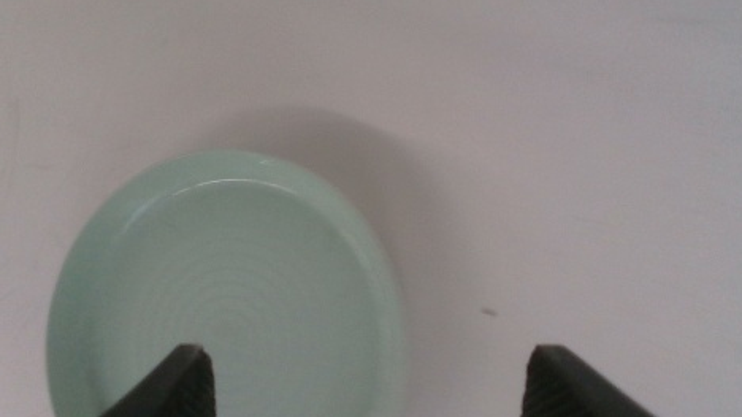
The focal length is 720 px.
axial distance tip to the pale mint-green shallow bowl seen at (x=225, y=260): 239 millimetres
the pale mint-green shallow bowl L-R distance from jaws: Left by 62 millimetres
